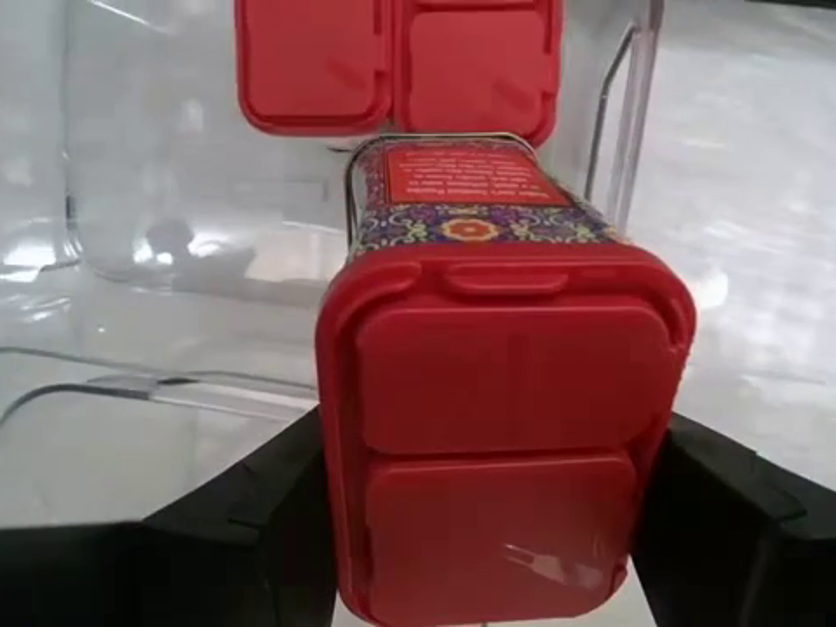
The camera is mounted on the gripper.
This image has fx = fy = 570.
What horizontal-and-vertical displacement aligns the gripper with the red lid near 314,42? Left 1.7 inches; up 2.9 inches.
How far into the scene is the red container near 509,323, counting from the camera? 2.6 inches.
In the gripper's camera frame: up or down to point at the red container near 509,323? Up.
